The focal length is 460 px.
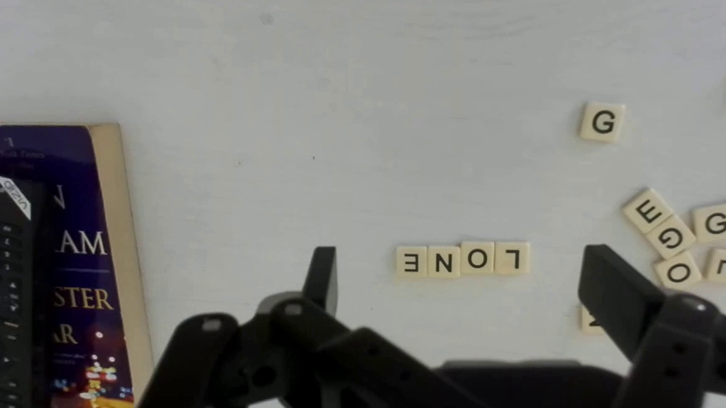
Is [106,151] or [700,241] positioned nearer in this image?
[700,241]

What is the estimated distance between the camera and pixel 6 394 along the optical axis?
0.27m

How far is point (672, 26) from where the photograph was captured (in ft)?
0.72

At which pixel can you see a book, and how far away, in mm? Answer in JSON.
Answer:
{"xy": [80, 326], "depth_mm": 286}

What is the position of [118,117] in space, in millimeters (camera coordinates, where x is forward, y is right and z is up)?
(280, -147, 52)

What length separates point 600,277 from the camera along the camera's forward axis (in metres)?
0.14

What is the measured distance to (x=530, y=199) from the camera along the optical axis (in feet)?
0.83

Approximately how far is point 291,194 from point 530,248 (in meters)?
0.14

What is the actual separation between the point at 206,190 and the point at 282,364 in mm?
191

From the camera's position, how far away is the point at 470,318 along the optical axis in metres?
0.28

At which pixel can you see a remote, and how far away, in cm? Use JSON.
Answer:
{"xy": [5, 296], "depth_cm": 25.7}

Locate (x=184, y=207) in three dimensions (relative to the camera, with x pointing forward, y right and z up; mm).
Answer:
(289, -111, -2)

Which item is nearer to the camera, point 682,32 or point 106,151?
point 682,32

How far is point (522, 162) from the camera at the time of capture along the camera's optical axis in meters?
0.25

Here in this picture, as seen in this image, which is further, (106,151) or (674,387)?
(106,151)

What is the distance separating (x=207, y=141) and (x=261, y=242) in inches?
2.71

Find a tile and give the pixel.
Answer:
[589,321]

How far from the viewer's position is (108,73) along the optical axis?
0.27 m

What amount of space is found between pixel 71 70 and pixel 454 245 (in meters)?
0.25

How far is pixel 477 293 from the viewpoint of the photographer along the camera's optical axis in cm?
27.2
